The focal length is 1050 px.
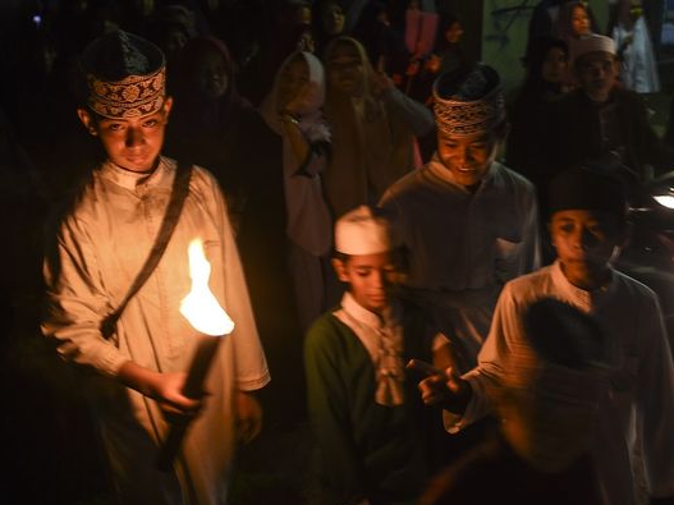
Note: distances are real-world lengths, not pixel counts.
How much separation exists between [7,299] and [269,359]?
1.87 m

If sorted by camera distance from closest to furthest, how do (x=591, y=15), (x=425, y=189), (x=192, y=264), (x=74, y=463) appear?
(x=192, y=264), (x=425, y=189), (x=74, y=463), (x=591, y=15)

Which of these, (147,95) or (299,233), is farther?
(299,233)

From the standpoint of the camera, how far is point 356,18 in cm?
1677

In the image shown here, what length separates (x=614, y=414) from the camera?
3398 millimetres

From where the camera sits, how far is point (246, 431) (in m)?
3.90

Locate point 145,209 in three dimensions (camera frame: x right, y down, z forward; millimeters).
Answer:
(-663, -150, 3655)

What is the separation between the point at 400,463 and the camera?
3611 mm

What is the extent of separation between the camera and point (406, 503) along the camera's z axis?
360 cm

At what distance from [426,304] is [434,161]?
0.62 meters

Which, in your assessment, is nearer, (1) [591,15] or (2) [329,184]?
(2) [329,184]

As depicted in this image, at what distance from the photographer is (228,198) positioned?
21.2 feet

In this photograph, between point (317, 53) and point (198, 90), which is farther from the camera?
point (317, 53)

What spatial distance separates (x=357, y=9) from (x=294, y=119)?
11.4 meters

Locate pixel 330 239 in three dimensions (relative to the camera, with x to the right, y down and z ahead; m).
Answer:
(-0.04, -0.07, 6.10)

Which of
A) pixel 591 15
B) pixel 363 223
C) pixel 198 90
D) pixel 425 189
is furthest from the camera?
pixel 591 15

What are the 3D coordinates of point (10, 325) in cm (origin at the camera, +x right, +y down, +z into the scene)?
(-220, 49, 712)

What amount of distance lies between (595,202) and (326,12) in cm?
828

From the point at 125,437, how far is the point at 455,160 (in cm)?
176

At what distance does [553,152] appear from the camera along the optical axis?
6827 mm

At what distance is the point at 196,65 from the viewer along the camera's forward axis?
7.30 m

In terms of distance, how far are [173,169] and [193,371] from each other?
4.35ft

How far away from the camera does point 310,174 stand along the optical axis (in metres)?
6.07
